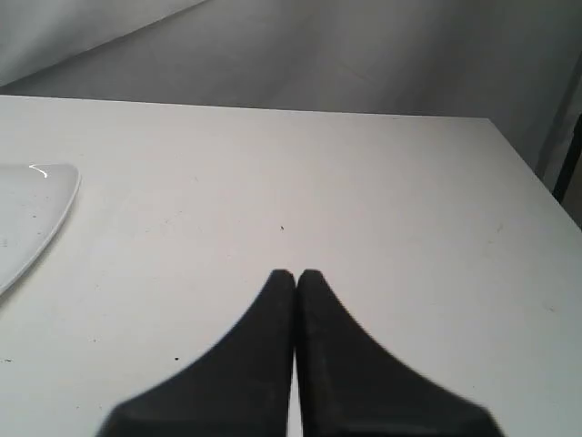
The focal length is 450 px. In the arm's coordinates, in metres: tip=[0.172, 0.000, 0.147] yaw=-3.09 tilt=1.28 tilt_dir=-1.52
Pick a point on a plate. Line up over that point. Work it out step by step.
Plate: at (32, 205)
Where the gripper would land: below the image
Gap right in the image ≈ -0.239 m
Gap up in the image ≈ 0.262 m
Image right, in the arm's axes = (cos(yaw), sin(yaw)) = (cos(-3.09), sin(-3.09)) = (-0.999, -0.052)
Image up, in the arm's axes = (-sin(yaw), cos(yaw)) = (0.052, -0.999)
Move = gap right × image right + gap up × image up = -0.239 × (-0.999, -0.052) + 0.262 × (0.052, -0.999) = (0.252, -0.249) m
New position = tip + move = (0.172, 0.000) + (0.252, -0.249) = (0.424, -0.249) m
Distance to move = √(0.252² + (-0.249)²) = 0.354 m
Lined up already (within 0.02 m)? 0.354 ≥ 0.02, so no
